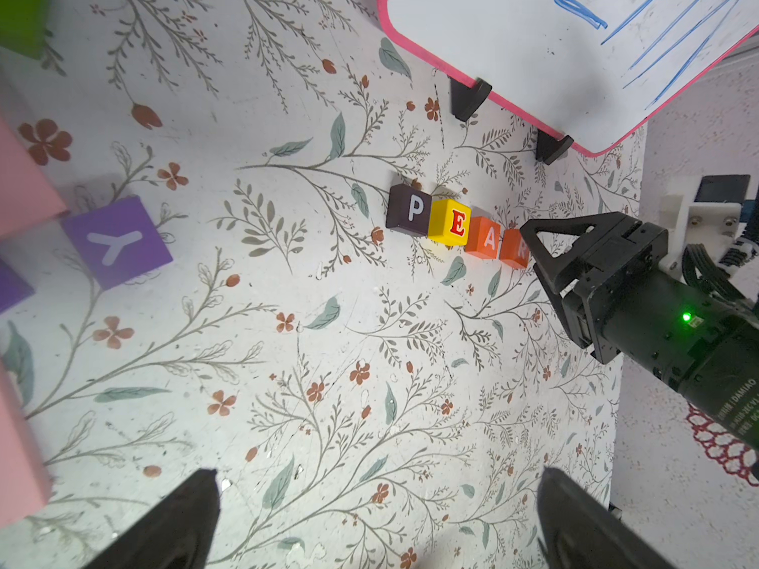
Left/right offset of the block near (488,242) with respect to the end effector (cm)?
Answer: Right 9.2 cm
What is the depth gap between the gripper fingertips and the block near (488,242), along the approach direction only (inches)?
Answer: 9.0 in
